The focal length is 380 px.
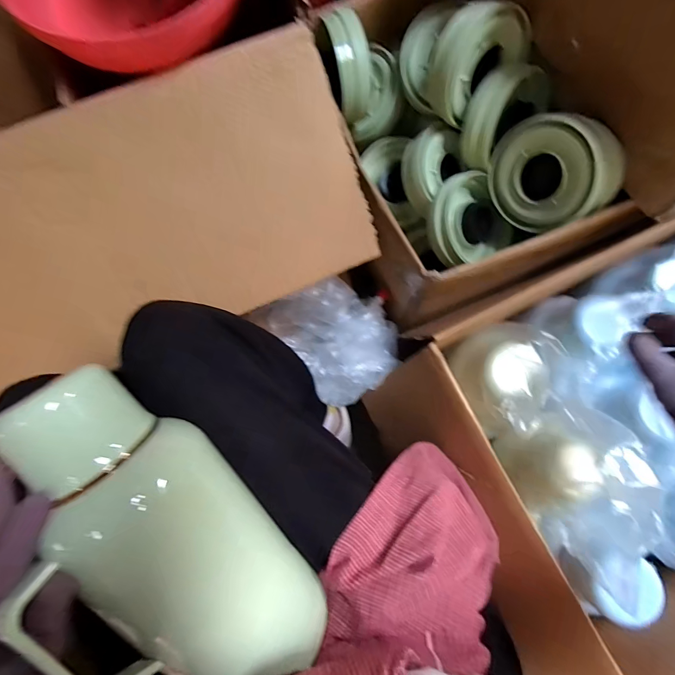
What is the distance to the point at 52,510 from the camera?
242 mm

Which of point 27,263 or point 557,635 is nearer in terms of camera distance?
point 557,635

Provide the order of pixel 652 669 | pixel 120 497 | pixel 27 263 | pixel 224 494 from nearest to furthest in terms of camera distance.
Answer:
pixel 120 497, pixel 224 494, pixel 652 669, pixel 27 263

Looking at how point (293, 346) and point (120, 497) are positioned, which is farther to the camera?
point (293, 346)

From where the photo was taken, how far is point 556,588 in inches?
15.40

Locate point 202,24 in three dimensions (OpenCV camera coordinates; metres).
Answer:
(-0.125, -0.289, 0.347)

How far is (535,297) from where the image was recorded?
1.996 feet

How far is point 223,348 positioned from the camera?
34.9 centimetres

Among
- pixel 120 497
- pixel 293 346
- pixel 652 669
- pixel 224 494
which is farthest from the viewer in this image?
pixel 293 346

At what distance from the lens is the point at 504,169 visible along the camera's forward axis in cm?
49.2

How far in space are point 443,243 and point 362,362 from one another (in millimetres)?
201

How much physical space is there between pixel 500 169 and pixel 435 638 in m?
0.528

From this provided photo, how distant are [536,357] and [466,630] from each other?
30.9 cm

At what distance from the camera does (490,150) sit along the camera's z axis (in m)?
0.483

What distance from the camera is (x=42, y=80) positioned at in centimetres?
41.5

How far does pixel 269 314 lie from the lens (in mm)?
646

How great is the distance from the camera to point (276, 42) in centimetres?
36.2

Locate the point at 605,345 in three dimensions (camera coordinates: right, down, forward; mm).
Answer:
(348, 11, 487)

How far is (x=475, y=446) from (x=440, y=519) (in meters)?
0.119

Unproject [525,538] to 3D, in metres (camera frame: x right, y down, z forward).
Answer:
(0.209, 0.223, 0.417)

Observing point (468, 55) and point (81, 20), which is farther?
point (468, 55)

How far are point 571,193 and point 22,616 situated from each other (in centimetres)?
60.8

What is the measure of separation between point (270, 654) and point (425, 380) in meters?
0.316
